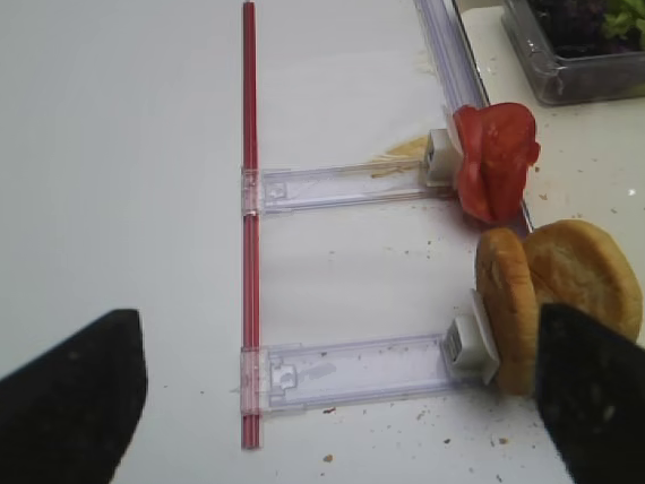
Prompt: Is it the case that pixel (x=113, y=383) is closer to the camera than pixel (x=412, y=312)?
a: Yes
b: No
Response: a

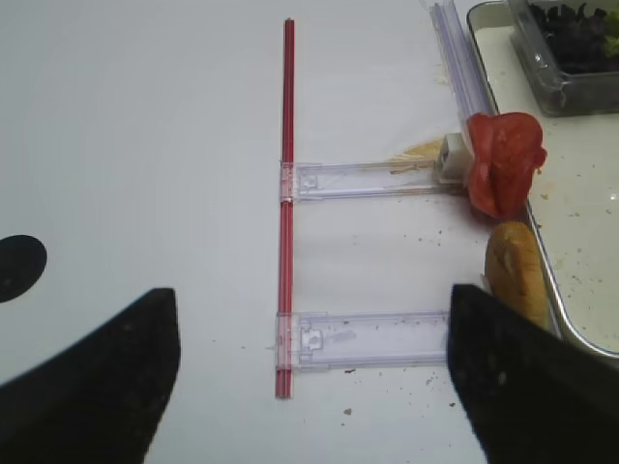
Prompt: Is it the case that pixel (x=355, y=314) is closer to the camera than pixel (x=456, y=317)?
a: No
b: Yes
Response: a

